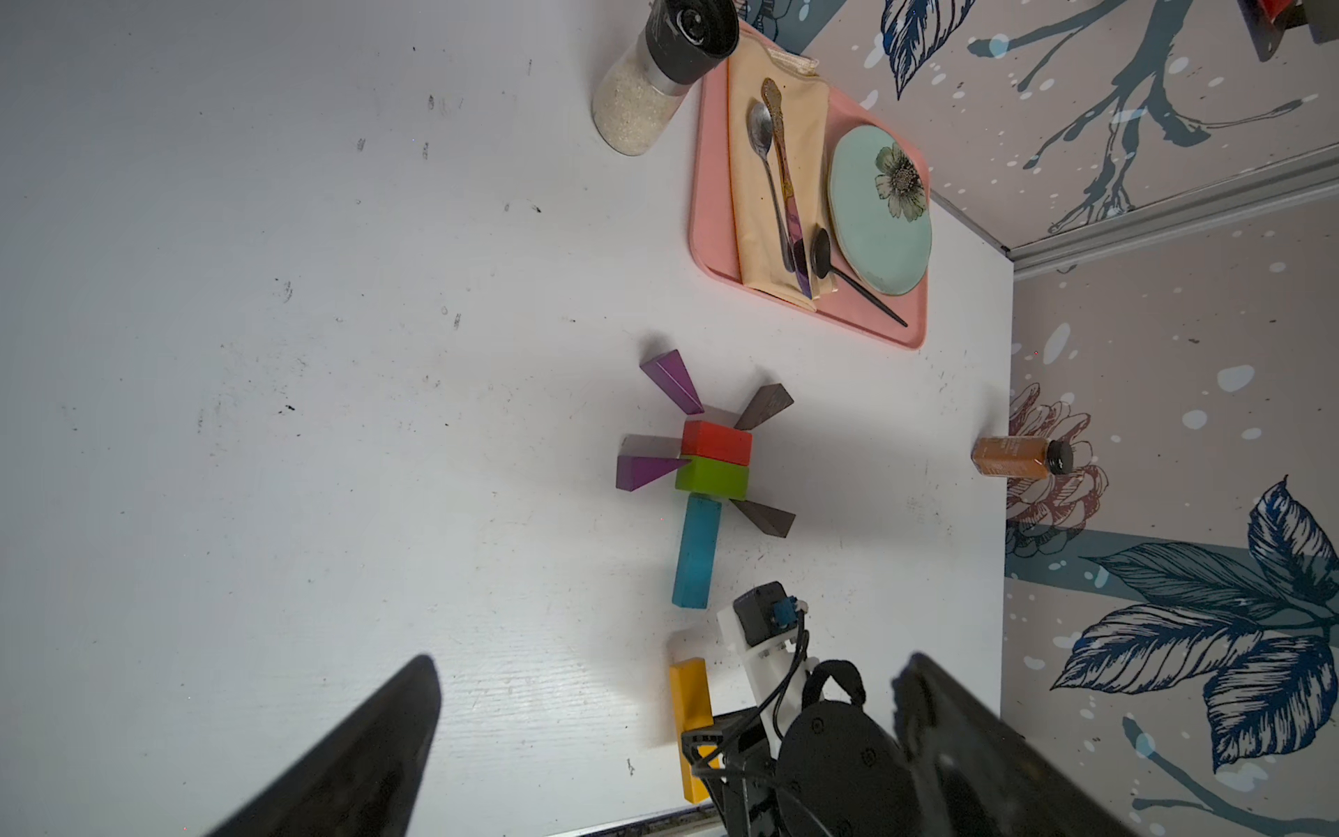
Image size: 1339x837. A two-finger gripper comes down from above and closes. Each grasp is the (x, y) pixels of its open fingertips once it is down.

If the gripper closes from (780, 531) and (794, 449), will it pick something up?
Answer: No

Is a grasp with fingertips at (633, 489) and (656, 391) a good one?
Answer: No

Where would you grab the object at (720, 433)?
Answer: [[702, 506], [722, 418]]

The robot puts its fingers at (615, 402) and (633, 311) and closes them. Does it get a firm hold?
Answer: No

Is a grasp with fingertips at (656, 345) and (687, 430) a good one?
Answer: No

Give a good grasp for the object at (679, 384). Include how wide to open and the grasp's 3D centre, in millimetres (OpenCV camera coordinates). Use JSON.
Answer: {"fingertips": [[655, 413], [688, 356]], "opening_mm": 62, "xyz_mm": [5, -21, 430]}

